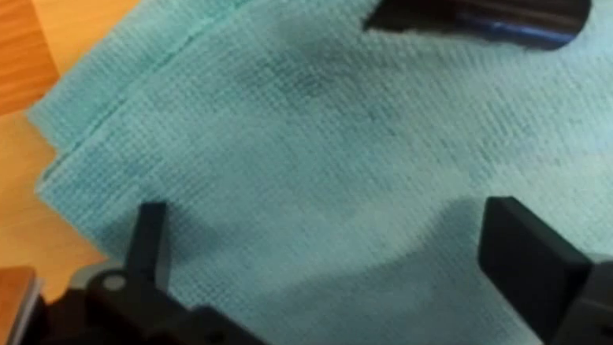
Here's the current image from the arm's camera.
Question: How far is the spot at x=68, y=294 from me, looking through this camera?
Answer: ~11.3 cm.

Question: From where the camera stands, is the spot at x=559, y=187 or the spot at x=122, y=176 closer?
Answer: The spot at x=122, y=176.

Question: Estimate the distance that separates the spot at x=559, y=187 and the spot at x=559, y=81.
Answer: ~3.0 cm.

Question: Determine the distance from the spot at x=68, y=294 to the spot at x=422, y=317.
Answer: ~10.4 cm.

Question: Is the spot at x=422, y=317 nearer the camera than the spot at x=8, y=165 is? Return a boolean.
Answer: False

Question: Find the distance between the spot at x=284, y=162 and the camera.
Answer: ~15.6 cm.

